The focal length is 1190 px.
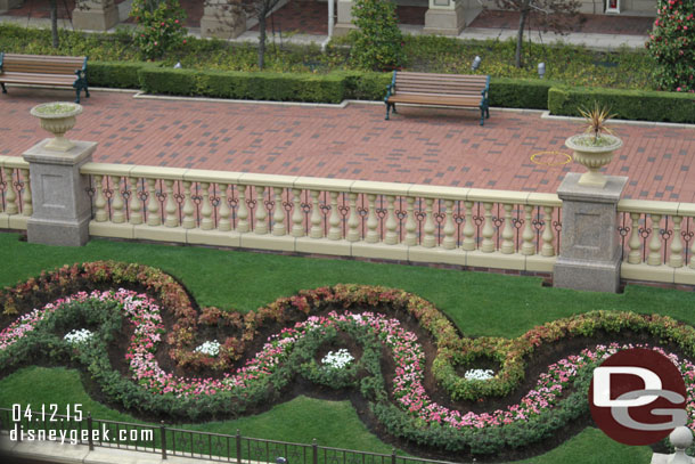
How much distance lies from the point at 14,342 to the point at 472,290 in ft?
18.8

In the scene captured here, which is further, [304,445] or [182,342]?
[182,342]

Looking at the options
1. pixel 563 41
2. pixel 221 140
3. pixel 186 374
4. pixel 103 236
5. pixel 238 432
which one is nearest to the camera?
pixel 238 432

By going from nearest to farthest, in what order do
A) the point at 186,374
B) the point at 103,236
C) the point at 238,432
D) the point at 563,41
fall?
1. the point at 238,432
2. the point at 186,374
3. the point at 103,236
4. the point at 563,41

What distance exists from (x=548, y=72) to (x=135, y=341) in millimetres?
13985

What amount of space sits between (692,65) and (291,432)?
14.2m

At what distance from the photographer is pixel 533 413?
496 inches

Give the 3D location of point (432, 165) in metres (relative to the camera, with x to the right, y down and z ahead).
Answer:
(1.48, -1.15, 20.78)

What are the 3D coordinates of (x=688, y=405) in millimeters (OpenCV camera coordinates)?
(3592, 1823, 12516)

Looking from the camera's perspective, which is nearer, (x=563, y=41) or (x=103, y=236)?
(x=103, y=236)

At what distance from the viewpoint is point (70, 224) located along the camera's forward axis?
55.5 ft

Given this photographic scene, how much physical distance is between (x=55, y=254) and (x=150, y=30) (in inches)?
447

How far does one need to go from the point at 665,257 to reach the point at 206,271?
20.1 ft

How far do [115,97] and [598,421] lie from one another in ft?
60.2

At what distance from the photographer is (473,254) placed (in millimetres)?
15875

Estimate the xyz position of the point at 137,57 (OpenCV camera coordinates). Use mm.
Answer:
(-4911, -4073, 27781)

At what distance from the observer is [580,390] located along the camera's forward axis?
12875 mm

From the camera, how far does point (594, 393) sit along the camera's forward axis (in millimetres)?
9344

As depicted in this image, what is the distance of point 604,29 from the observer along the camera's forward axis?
2914 cm

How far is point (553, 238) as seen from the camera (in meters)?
15.7

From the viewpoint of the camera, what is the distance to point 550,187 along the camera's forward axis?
19562 millimetres

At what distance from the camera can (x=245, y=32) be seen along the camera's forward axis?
29.8m

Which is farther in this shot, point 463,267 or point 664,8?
point 664,8
